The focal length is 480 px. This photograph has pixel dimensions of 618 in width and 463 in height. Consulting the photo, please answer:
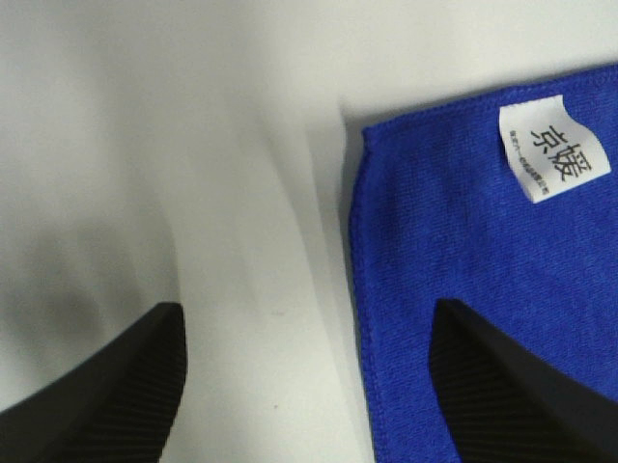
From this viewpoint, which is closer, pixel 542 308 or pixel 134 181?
pixel 134 181

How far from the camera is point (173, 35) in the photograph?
0.128 m

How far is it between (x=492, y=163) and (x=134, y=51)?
11.8 centimetres

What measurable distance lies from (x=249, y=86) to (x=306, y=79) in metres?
0.017

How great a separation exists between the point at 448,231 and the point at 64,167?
11.9cm

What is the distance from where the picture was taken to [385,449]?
0.173 meters

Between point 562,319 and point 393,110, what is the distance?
10.8 centimetres

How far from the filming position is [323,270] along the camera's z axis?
0.506 ft

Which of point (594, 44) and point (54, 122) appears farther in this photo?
point (594, 44)

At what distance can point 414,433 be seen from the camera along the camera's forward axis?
0.176 metres

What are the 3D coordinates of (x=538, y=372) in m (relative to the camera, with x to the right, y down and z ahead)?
(0.040, 0.028, 0.084)

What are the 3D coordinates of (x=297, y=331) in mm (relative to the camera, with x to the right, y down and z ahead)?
(-3, 40, 156)

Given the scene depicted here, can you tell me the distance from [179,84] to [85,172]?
34mm

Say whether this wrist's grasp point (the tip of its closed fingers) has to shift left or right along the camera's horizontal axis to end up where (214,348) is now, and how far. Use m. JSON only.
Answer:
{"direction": "left", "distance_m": 0.029}

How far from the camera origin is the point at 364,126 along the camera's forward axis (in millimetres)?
149

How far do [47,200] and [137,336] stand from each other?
0.173 feet

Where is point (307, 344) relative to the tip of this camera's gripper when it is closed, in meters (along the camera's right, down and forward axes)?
(0.000, 0.013, 0.037)

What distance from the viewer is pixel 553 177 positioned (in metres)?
0.158

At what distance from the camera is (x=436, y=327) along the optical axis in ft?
0.383

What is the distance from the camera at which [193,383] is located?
0.148m

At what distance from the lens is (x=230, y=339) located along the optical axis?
14.9cm

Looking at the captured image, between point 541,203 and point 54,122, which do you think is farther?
point 541,203

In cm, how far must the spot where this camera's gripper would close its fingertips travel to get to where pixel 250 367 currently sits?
4.1

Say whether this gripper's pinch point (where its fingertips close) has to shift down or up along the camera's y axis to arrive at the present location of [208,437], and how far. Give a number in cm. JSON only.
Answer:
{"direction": "down", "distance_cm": 4.1}

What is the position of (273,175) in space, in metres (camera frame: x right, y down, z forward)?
(-0.010, -0.011, 0.143)
